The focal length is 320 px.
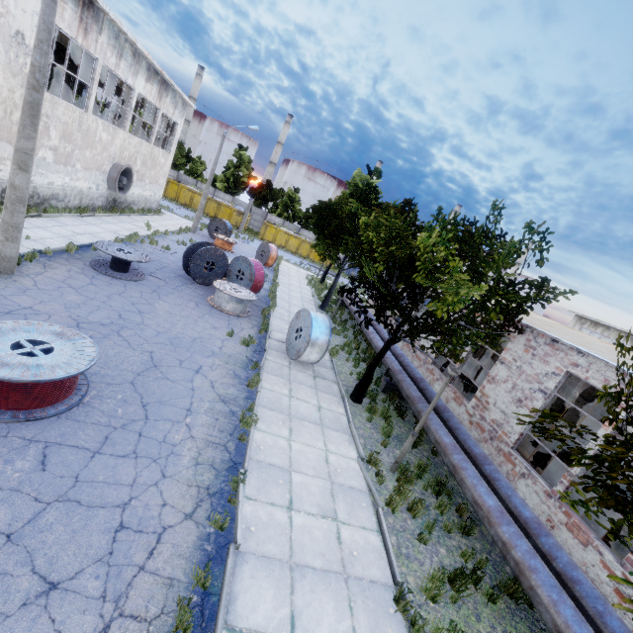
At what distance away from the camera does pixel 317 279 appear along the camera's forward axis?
1281 inches

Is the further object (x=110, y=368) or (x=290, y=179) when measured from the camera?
(x=290, y=179)

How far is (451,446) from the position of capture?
8.70 metres

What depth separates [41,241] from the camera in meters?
12.8

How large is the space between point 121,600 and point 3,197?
17.3 m

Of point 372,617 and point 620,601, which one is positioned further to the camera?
point 620,601

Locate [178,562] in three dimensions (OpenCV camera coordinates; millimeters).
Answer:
(-1989, 3543, 4562)

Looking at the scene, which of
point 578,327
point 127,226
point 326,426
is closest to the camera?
point 326,426

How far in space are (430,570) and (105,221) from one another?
76.1 feet

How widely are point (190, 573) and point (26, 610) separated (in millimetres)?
1765

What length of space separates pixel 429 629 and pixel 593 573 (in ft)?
17.5

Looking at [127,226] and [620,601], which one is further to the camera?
[127,226]

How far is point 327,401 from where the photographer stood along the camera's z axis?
10734 millimetres

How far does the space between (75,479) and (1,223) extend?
27.6 feet

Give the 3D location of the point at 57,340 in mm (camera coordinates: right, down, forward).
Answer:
(-5273, 494, 6453)

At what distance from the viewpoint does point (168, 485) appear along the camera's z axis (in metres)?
5.57

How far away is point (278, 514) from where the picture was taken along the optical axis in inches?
235

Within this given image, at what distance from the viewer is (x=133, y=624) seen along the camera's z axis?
3.78m

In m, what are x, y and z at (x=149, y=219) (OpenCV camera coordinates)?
(-13.69, -8.00, 26.00)

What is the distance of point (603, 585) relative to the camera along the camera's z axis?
7238mm

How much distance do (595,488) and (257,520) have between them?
9.44m

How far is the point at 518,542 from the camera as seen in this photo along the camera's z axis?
6164mm

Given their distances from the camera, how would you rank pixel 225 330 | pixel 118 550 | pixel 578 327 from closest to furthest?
1. pixel 118 550
2. pixel 225 330
3. pixel 578 327
